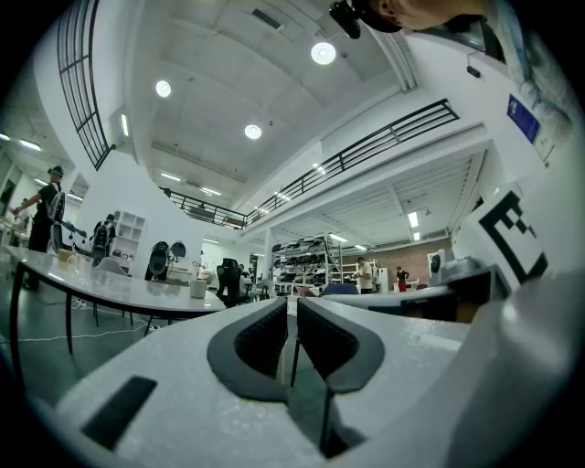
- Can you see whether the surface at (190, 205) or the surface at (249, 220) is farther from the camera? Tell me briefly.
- I'd go with the surface at (249, 220).
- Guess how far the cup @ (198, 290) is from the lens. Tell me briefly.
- 0.6 metres, roughly.
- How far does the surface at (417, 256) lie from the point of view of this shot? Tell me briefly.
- 5.4 metres from the camera.
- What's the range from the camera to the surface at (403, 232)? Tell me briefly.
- Somewhere near 5.0 metres.
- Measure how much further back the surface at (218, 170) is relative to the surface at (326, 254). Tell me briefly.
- About 3.8 metres.
